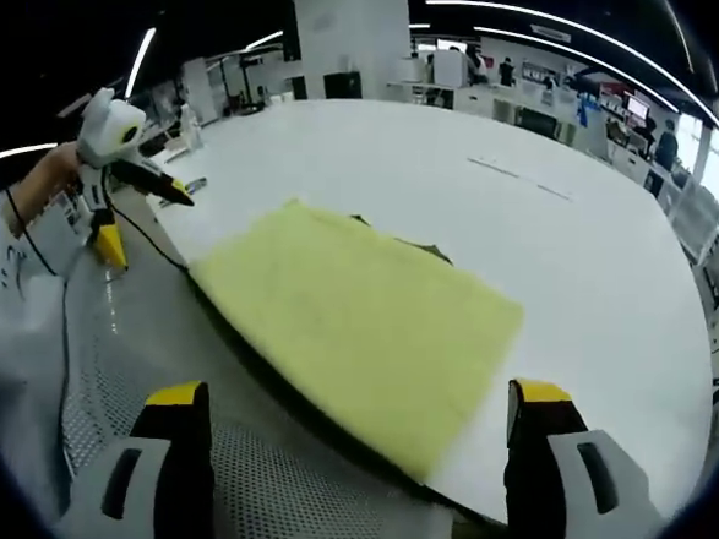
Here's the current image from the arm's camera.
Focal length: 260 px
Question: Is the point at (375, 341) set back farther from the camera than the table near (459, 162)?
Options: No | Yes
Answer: No

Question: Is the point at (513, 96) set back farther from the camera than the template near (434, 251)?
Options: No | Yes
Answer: Yes

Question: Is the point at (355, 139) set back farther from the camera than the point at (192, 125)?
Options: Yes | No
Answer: No

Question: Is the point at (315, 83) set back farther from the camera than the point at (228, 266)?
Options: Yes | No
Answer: Yes

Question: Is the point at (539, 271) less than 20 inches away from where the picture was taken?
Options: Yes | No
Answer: Yes

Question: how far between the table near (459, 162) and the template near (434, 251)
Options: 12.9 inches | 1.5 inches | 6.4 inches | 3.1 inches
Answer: 12.9 inches

